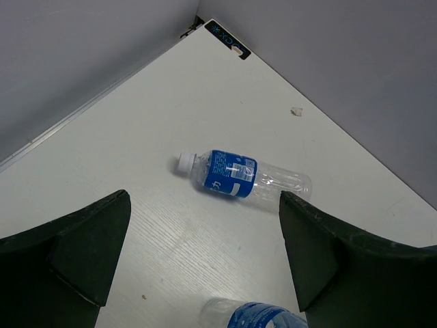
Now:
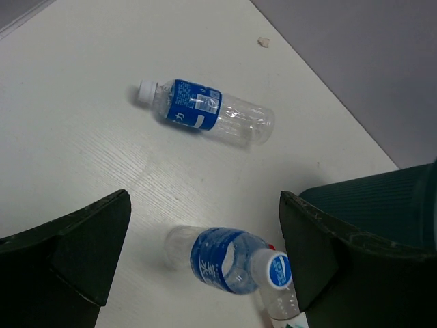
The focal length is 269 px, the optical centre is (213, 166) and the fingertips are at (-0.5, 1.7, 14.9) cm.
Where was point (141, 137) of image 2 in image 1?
[179, 204]
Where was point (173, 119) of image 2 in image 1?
[209, 187]
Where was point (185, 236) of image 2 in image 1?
[221, 310]
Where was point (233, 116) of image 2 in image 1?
[269, 183]
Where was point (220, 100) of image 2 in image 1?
[256, 168]
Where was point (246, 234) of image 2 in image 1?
[286, 312]
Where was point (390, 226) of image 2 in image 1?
out of view
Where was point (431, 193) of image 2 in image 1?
out of view
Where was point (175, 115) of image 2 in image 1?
[211, 184]
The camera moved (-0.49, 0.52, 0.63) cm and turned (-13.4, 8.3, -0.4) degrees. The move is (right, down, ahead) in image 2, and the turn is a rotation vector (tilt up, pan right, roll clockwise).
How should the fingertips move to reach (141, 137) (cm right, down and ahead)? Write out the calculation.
In image 1: (179, 204)
Lens distortion: small
With the camera's turn undone = (179, 204) rotated by (13.4, -8.3, 0.4) degrees = (138, 140)
Shift in x = 138 − 141 = -3 px, too small to triangulate
Depth by eye ≈ 39.1 cm
Right of the camera ≈ -10.6 cm
Down from the camera ≈ -4.3 cm
Offset = (right, down, depth) − fingertips = (-10.6, -4.3, 39.1) − (-0.5, 1.7, 14.9) = (-10.1, -6.0, 24.2) cm
Is that point where the fingertips would close? no
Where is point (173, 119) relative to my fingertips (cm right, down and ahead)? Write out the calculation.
In image 1: (209, 187)
Lens distortion: small
With the camera's turn undone = (209, 187) rotated by (13.4, -8.3, 0.4) degrees = (169, 123)
Shift in x = 169 − 173 = -4 px, too small to triangulate
Depth by eye ≈ 38.7 cm
Right of the camera = (x − centre x) × depth ÷ focal length = (173 − 213) × 38.7 ÷ 269 = -5.8 cm
Down from the camera = (y − centre y) × depth ÷ focal length = (119 − 166) × 38.7 ÷ 269 = -6.8 cm
Offset = (right, down, depth) − fingertips = (-5.8, -6.8, 38.7) − (-0.5, 1.7, 14.9) = (-5.3, -8.5, 23.8) cm
Is that point where the fingertips would close? no
